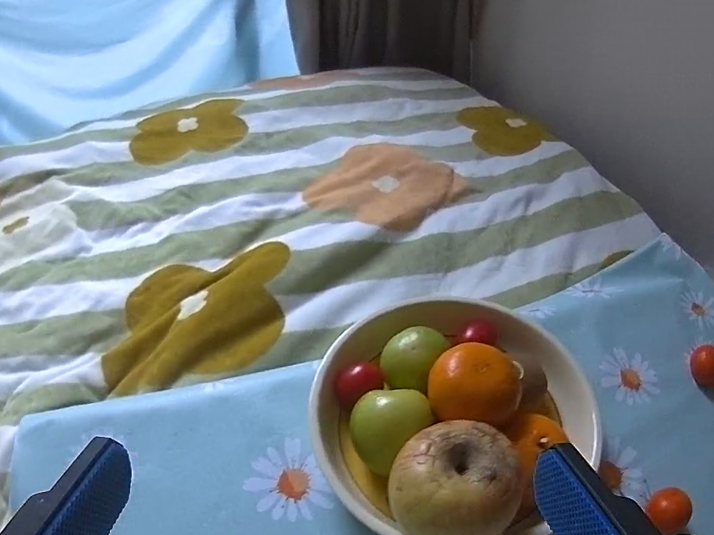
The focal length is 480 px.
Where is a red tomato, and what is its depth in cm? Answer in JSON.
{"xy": [357, 379], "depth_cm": 31.6}
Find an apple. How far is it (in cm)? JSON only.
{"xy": [456, 481], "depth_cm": 21.4}
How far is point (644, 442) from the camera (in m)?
0.308
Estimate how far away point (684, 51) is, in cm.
67.0
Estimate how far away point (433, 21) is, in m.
1.283
